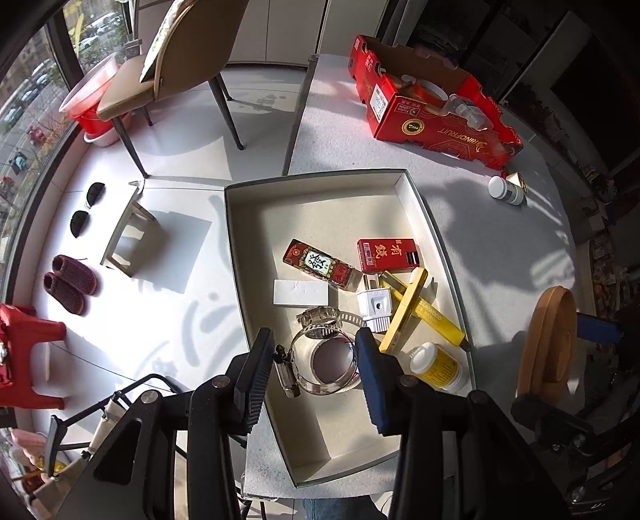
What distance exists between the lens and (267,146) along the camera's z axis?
3.135ft

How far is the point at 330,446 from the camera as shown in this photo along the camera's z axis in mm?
199

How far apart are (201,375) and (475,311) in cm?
75.5

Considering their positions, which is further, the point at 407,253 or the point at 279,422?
the point at 407,253

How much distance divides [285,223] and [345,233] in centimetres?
6.5

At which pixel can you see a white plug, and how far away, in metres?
(374,306), 0.226 metres

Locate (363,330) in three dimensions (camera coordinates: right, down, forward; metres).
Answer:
(0.024, 0.028, 0.115)

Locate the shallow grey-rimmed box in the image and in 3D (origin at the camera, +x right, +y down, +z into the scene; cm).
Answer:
(256, 304), at (-5.5, 3.0, 22.8)

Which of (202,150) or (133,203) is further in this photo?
(202,150)

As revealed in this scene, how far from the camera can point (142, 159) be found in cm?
85.5

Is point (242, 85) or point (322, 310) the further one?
point (242, 85)

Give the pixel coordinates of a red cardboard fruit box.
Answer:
[432, 108]

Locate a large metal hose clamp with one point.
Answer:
[298, 374]

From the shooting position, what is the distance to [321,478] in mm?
164

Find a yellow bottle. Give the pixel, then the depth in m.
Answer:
(438, 366), 0.203 m

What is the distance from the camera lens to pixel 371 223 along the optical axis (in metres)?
0.272

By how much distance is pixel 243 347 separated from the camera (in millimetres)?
725

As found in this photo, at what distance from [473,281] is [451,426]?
28.1 cm

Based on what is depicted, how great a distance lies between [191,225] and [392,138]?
75.0 cm

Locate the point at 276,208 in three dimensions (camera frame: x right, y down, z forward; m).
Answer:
(-0.041, -0.070, 0.259)

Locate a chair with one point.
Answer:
[176,60]

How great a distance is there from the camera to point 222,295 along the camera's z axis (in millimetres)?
761

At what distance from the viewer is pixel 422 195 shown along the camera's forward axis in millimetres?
306
